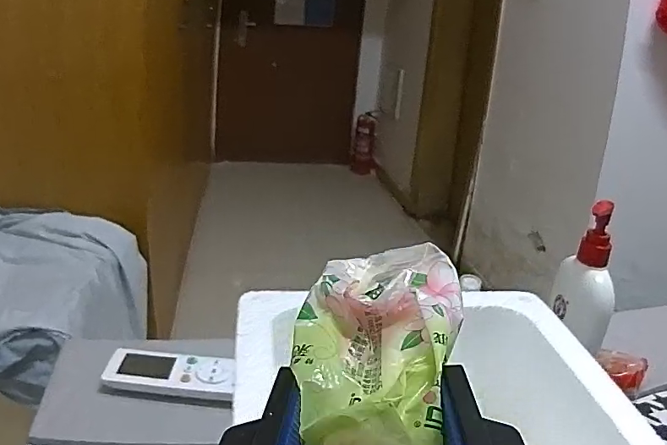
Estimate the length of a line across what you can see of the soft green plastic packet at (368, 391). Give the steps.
Physical size ≈ 3.0 cm
Edges: (301, 391), (439, 391)
Size in pixels = 439 − 301 = 138 px
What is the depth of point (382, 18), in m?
3.603
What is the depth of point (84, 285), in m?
1.004
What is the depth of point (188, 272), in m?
2.195
